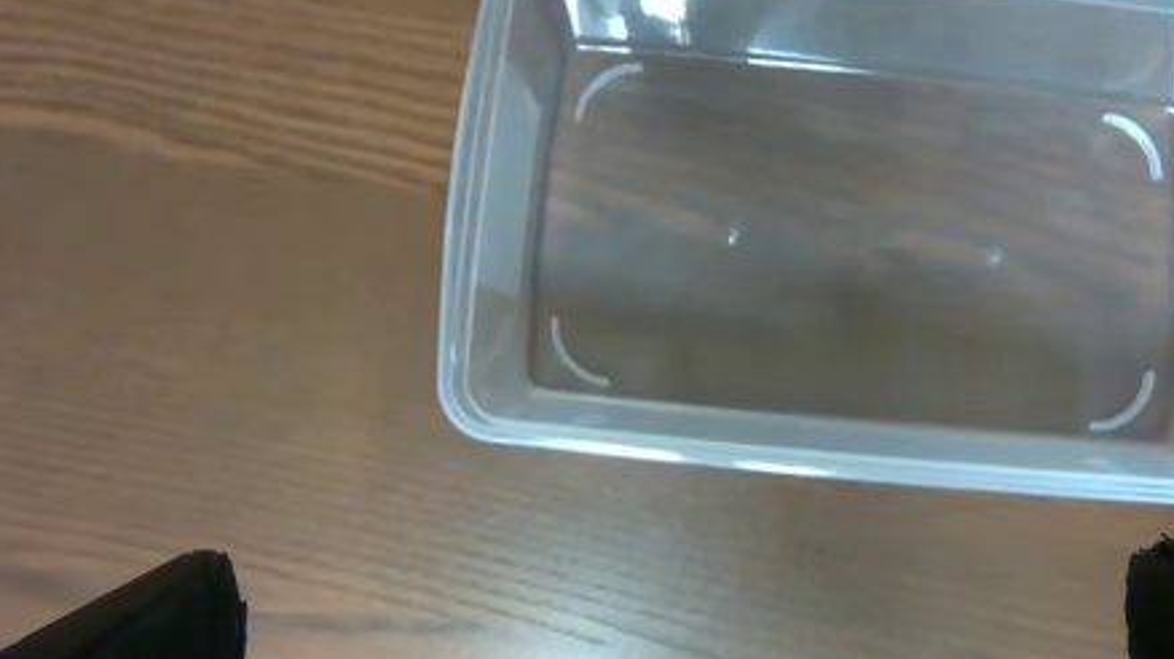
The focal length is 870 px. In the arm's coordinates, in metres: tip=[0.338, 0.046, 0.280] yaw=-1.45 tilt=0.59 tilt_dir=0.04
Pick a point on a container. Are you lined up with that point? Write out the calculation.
Container: at (912, 210)
Spot straight below the gripper: (678, 458)
Error right in the image ≈ 0.107 m
Error up in the image ≈ 0.106 m
Image right, in the arm's axes = (cos(yaw), sin(yaw)) = (cos(-1.45), sin(-1.45)) = (0.121, -0.993)
Image up, in the arm's axes = (-sin(yaw), cos(yaw)) = (0.993, 0.121)
Move = error right × image right + error up × image up = 0.107 × (0.121, -0.993) + 0.106 × (0.993, 0.121) = (0.118, -0.093) m
Goal = tip + move = (0.338, 0.046) + (0.118, -0.093) = (0.456, -0.047) m
Length of the move = √(0.118² + (-0.093)²) = 0.150 m
Lined up (within 0.02 m)? 0.150 ≥ 0.02, so no
